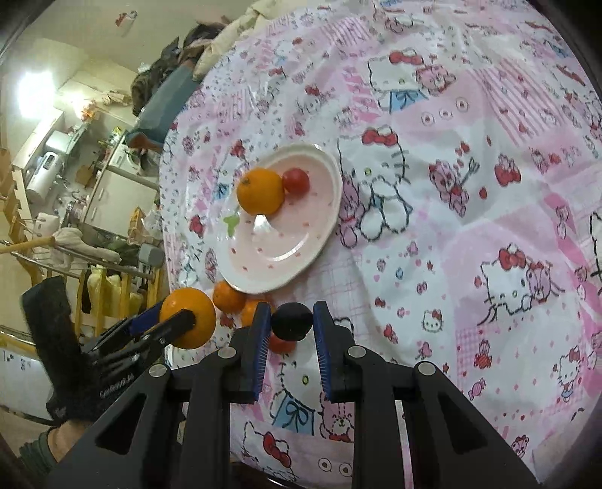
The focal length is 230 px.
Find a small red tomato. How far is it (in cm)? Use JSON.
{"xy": [295, 180], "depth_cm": 26.6}
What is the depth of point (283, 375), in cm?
21.9
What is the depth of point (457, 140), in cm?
15.7
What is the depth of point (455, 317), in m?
0.128
